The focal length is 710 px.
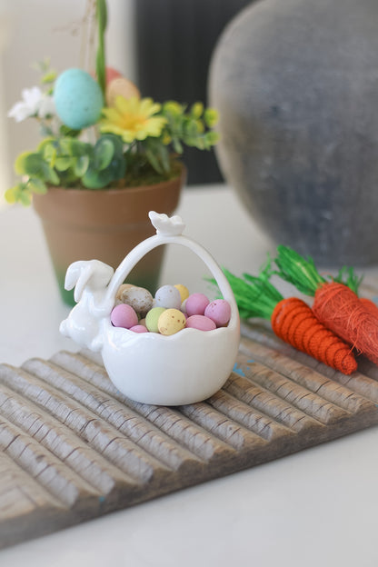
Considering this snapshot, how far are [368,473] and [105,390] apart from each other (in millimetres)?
229

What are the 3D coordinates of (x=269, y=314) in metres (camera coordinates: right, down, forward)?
(0.08, 0.03, 0.74)

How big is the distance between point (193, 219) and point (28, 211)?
0.96ft

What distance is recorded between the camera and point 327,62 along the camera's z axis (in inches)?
33.3

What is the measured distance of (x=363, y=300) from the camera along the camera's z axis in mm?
696

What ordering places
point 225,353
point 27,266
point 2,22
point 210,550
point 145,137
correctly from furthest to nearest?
point 2,22 → point 27,266 → point 145,137 → point 225,353 → point 210,550

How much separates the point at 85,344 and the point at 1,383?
0.37 feet

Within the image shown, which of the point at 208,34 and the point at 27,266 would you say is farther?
the point at 208,34

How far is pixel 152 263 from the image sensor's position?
0.84 metres

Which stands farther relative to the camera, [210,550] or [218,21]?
[218,21]

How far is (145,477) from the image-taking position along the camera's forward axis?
0.49 meters

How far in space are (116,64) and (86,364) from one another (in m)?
1.56

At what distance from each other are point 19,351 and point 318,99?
455 millimetres

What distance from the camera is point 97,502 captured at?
47cm

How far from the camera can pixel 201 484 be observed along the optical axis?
1.69ft

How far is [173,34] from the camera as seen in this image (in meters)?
1.97

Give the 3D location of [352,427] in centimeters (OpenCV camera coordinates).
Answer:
(13, 12, 58)

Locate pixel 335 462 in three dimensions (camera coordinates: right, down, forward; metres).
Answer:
(0.11, 0.14, 0.54)

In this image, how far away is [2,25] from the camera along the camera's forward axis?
1868 millimetres

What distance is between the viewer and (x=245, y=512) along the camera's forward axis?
49 centimetres

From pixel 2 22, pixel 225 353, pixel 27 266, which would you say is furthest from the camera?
pixel 2 22

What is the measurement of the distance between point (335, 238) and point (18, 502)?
601 millimetres

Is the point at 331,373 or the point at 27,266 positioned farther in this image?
the point at 27,266
